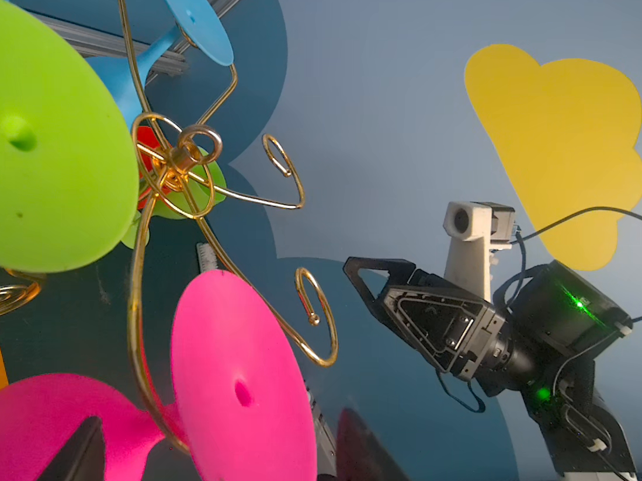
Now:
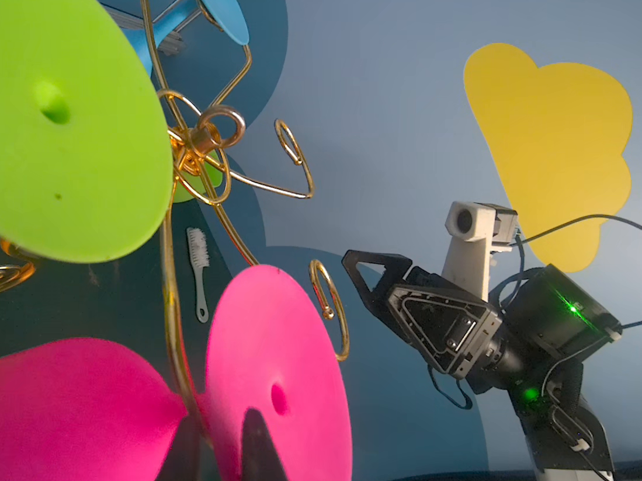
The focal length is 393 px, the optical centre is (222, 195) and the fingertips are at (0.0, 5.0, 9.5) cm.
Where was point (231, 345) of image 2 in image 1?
[189, 345]
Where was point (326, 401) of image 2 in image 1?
[286, 394]
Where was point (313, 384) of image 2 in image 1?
[274, 379]
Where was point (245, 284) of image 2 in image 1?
[198, 288]
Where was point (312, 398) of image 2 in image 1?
[273, 392]
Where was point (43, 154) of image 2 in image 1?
[7, 178]
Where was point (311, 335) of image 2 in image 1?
[267, 333]
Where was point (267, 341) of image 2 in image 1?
[226, 340]
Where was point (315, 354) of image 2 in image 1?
[273, 351]
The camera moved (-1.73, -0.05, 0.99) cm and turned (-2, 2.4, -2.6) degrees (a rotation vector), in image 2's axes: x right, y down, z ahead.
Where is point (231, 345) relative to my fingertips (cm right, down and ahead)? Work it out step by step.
Same point in image 1: (189, 345)
Lens distortion: small
With the camera's turn undone = (189, 345) rotated by (2, -2.4, 2.6) degrees = (166, 328)
Disparity in x = 166 − 231 = -65 px
Pixels from centre = 166 − 222 = -56 px
Depth = (focal length × move right − pixels from centre × move ahead) / disparity = (393 × (-1.73) − (-56) × 0.99) / (-65) = (-679.89 − (-55.44)) / (-65) = -624.45 / (-65) = 9.6 cm
Right of the camera ≈ 0.2 cm
Down from the camera ≈ 3.4 cm
From the fingertips = (right, down, depth) − fingertips = (0.2, 3.4, 9.6) − (0.0, 5.0, 9.5) = (0.2, -1.6, 0.1) cm
Between the fingers? maybe
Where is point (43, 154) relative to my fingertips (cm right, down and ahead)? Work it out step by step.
Same point in image 1: (7, 178)
Lens distortion: small
With the camera's turn undone = (7, 178) rotated by (2, -2.4, 2.6) degrees = (-14, 153)
Disparity in x = -14 − 43 = -57 px
Pixels from centre = -14 − 222 = -236 px
Depth = (focal length × move right − pixels from centre × move ahead) / disparity = (393 × (-1.73) − (-236) × 0.99) / (-57) = (-679.89 − (-233.64)) / (-57) = -446.25 / (-57) = 7.8 cm
Right of the camera = (x − centre x) × depth / focal length = (43 − 222) × 7.8 / 393 = -3.6 cm
Down from the camera = (y − centre y) × depth / focal length = (154 − 195) × 7.8 / 393 = -0.8 cm
From the fingertips = (right, down, depth) − fingertips = (-3.6, -0.8, 7.8) − (0.0, 5.0, 9.5) = (-3.6, -5.8, -1.7) cm
Between the fingers? no
